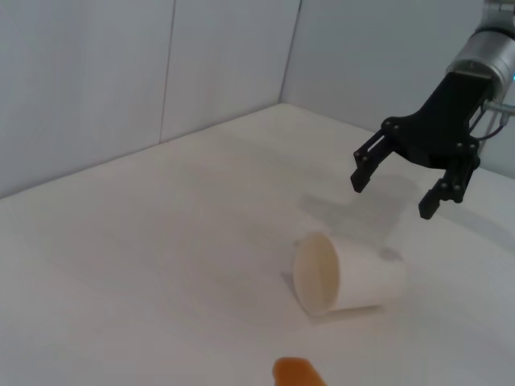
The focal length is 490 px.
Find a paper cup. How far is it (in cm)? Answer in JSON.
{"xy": [340, 273], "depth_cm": 41.7}
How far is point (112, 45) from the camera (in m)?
0.56
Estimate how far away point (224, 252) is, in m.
0.49
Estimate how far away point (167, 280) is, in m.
0.44
